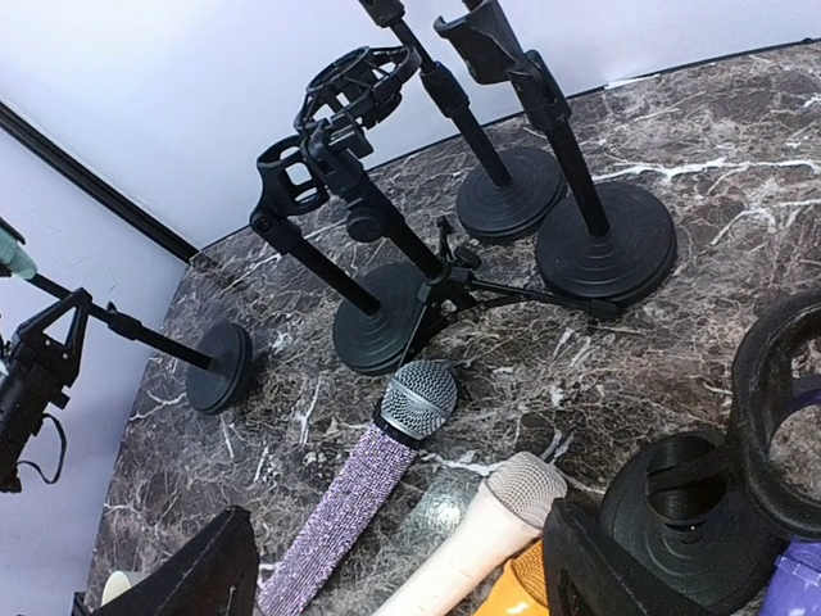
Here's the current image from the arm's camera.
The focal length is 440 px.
Prompt: Report fingertip-to-stand @ x=606, y=247 range. Give it in inches.
Response: 10.3 inches

Prompt: Estimate how far the microphone @ x=420, y=397 sits to the left or right of the gripper tips. Give it in inches.
Response: 0.5 inches to the right

Prompt: If I'm looking through this camera, how far away is the microphone @ x=420, y=397? Give it in inches.
Response: 11.5 inches

